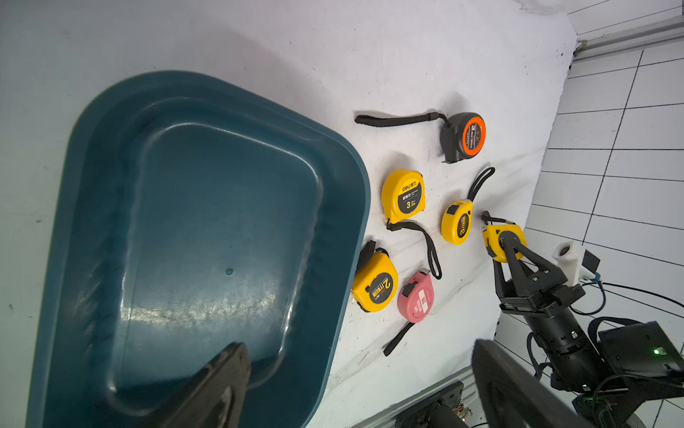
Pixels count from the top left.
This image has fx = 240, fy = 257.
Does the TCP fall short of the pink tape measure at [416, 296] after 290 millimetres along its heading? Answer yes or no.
no

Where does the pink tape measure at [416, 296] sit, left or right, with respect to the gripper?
Hmm, right.

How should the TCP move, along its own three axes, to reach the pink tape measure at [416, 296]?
The gripper should go 92 millimetres to the right, 162 millimetres down and 191 millimetres forward.

